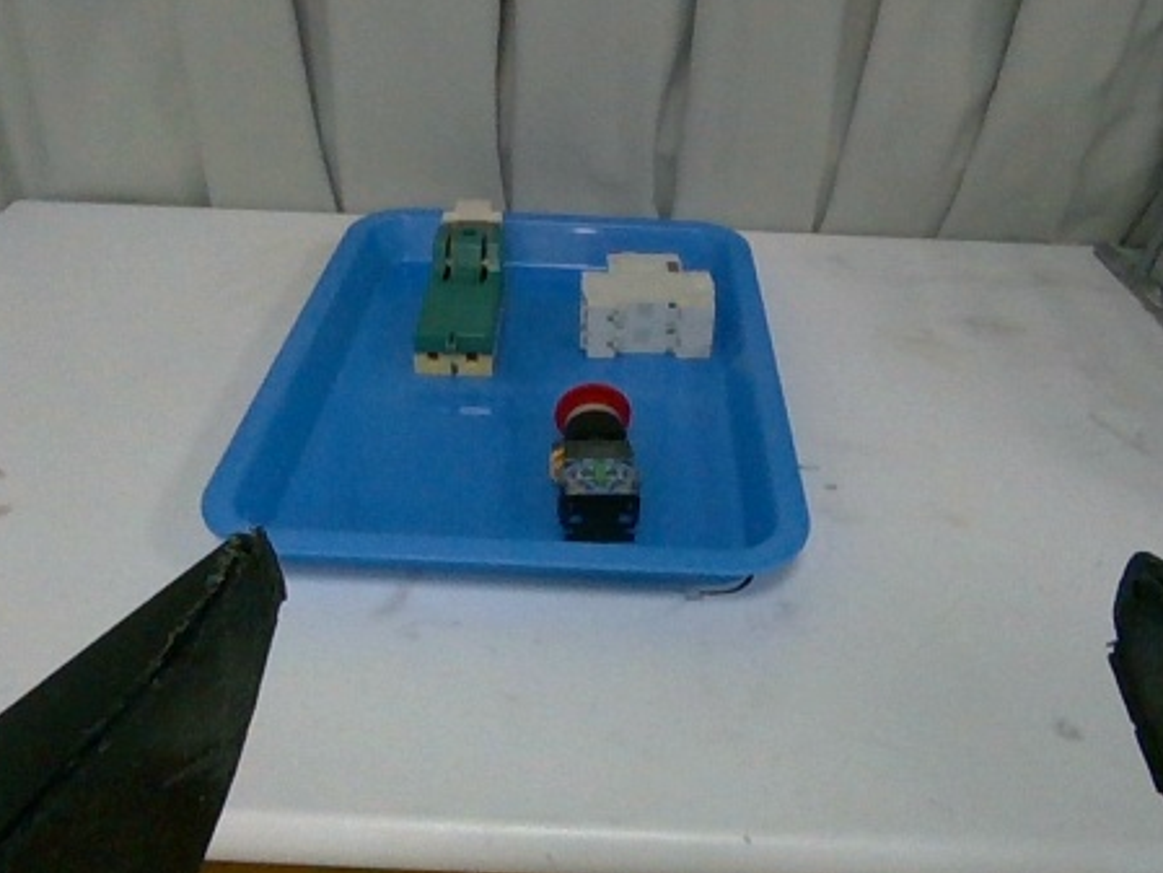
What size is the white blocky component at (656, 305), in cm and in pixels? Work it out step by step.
True span ≈ 7.5 cm
Edge pixels: (581, 305), (713, 305)
Span in the image = 713 − 581 = 132 px
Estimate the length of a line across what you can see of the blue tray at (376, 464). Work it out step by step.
True span ≈ 25.9 cm
Edge pixels: (266, 381), (783, 409)
Span in the image = √((783 − 266)² + (409 − 381)²) = 518 px
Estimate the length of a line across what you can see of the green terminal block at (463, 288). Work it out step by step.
True span ≈ 4.3 cm
Edge pixels: (428, 285), (500, 293)
Span in the image = √((500 − 428)² + (293 − 285)²) = 72 px
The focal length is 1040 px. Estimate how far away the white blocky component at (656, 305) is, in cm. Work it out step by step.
Depth = focal length × true span ÷ span in the image = 1040 × 7.5 ÷ 132 = 59.1 cm
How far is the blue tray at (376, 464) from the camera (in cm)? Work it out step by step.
Depth = focal length × true span ÷ span in the image = 1040 × 25.9 ÷ 518 = 52.0 cm
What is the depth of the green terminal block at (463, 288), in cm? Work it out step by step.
Depth = focal length × true span ÷ span in the image = 1040 × 4.3 ÷ 72 = 62.1 cm
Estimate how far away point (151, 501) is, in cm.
48.7
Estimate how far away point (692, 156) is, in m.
0.711
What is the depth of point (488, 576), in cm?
45.2
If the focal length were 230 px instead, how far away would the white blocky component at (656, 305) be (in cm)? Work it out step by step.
Depth = focal length × true span ÷ span in the image = 230 × 7.5 ÷ 132 = 13.1 cm
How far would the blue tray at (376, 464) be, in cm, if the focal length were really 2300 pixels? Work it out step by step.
Depth = focal length × true span ÷ span in the image = 2300 × 25.9 ÷ 518 = 115.0 cm
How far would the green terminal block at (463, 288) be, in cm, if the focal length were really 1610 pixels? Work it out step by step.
Depth = focal length × true span ÷ span in the image = 1610 × 4.3 ÷ 72 = 96.2 cm
